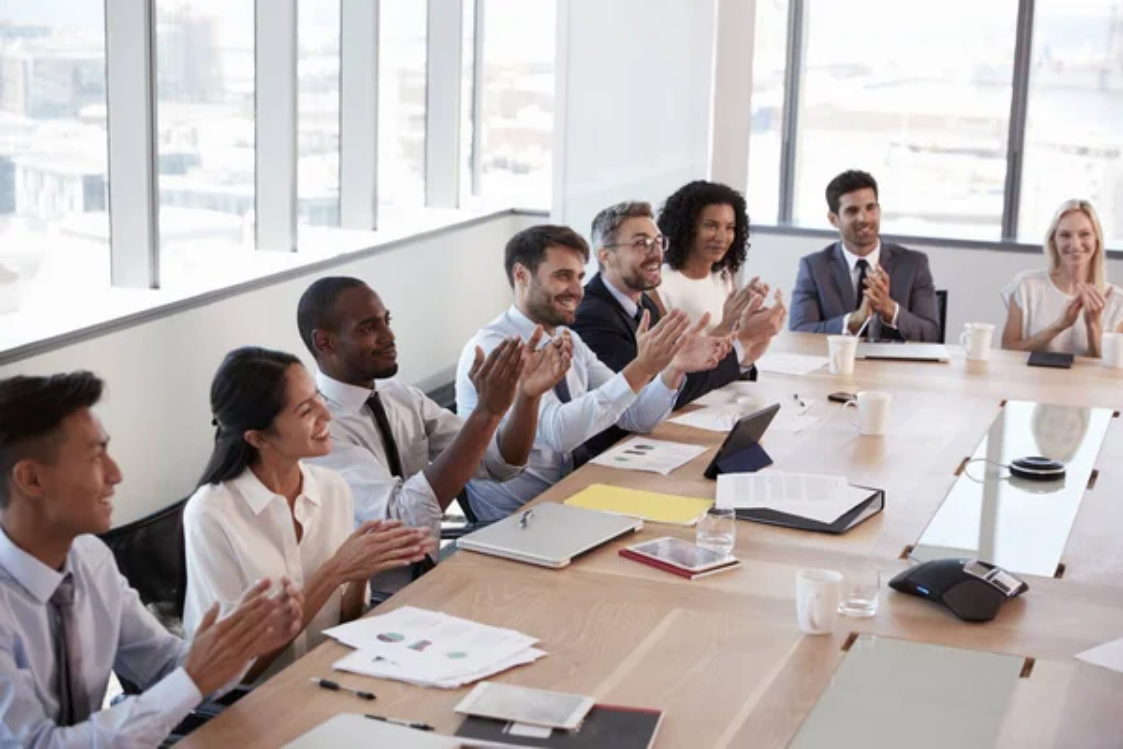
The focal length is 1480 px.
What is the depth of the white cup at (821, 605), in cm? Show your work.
Edges: (818, 568), (818, 635)
Real span parallel to the image plane ≈ 12.5 cm
Span in the image = 635 - 568 = 67 px
Distance = focal length * real span / span in the image = 1480 * 12.5 / 67 = 276.1 cm
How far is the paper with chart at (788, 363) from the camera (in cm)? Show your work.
Edges: (758, 361), (827, 367)
Real span parallel to the image plane ≈ 25.3 cm
Span in the image = sqrt((827 - 758)^2 + (367 - 361)^2) = 69 px
Distance = focal length * real span / span in the image = 1480 * 25.3 / 69 = 542.7 cm
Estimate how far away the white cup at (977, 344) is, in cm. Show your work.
Edges: (977, 322), (977, 361)
Real span parallel to the image plane ≈ 14.1 cm
Span in the image = 361 - 322 = 39 px
Distance = focal length * real span / span in the image = 1480 * 14.1 / 39 = 535.1 cm
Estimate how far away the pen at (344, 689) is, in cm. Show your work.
Edges: (312, 679), (375, 699)
Real span parallel to the image plane ≈ 11.1 cm
Span in the image = sqrt((375 - 312)^2 + (699 - 679)^2) = 66 px
Distance = focal length * real span / span in the image = 1480 * 11.1 / 66 = 248.9 cm
